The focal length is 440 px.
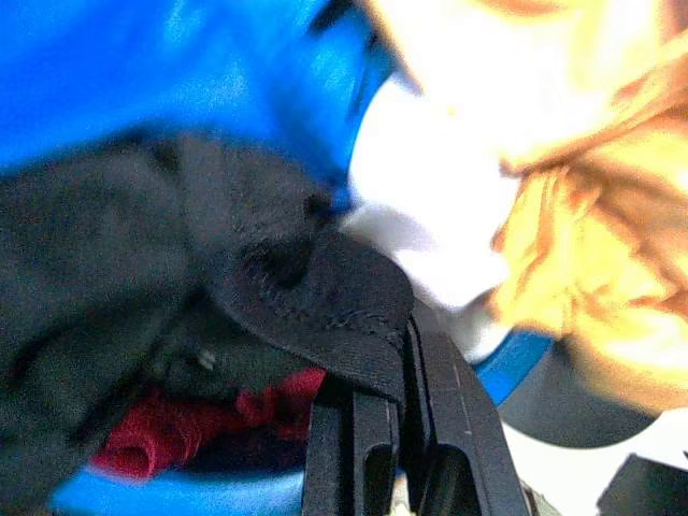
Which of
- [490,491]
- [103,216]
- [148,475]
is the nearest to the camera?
[490,491]

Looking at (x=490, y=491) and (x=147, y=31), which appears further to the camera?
(x=147, y=31)

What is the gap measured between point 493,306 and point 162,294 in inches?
3.21

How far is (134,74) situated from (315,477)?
108 mm

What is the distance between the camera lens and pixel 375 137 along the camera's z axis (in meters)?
0.110

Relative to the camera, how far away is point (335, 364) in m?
0.070

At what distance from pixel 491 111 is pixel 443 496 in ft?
0.280

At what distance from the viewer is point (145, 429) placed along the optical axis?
0.460ft

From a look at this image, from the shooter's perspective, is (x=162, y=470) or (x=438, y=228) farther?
(x=162, y=470)

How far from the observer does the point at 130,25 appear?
120 mm

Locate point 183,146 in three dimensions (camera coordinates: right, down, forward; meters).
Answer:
(-0.039, -0.025, 0.102)

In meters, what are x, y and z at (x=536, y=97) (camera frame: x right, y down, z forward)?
(0.046, -0.038, 0.104)

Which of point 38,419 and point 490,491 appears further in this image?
point 38,419

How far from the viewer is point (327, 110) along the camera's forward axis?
0.361 feet

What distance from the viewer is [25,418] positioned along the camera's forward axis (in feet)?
0.395

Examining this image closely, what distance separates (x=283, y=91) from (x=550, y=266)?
3.22 inches

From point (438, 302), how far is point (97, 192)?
8.7 cm

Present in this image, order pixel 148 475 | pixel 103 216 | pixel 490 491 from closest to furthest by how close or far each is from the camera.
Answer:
pixel 490 491 → pixel 103 216 → pixel 148 475

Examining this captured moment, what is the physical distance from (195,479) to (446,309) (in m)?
0.097

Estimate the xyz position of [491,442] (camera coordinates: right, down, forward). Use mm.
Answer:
(23, 29, 68)

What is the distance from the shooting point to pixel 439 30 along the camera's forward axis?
10.6 cm

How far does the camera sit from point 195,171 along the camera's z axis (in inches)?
3.69

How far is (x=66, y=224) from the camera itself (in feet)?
0.339
